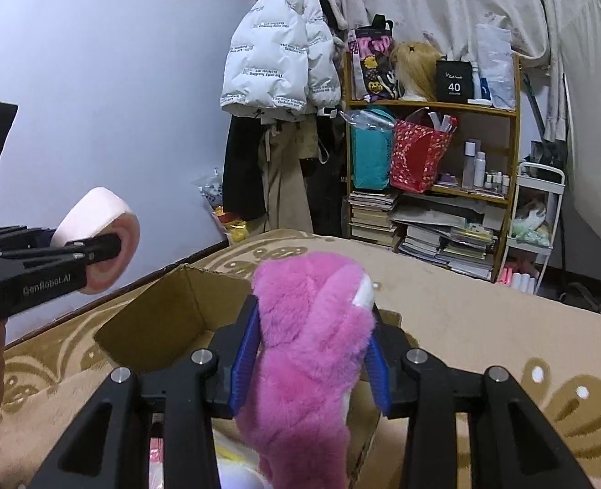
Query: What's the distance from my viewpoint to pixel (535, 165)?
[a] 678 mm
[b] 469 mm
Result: [a] 678 mm
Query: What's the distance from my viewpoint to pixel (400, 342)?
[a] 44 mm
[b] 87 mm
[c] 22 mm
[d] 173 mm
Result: [b] 87 mm
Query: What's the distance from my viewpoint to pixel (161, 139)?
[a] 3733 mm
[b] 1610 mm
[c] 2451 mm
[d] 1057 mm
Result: [d] 1057 mm
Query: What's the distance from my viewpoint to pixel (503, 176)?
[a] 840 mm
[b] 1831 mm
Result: [a] 840 mm
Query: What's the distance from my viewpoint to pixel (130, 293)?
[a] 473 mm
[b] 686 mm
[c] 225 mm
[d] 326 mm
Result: [a] 473 mm
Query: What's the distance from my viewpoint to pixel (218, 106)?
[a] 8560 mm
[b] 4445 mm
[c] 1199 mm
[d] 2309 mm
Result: [c] 1199 mm
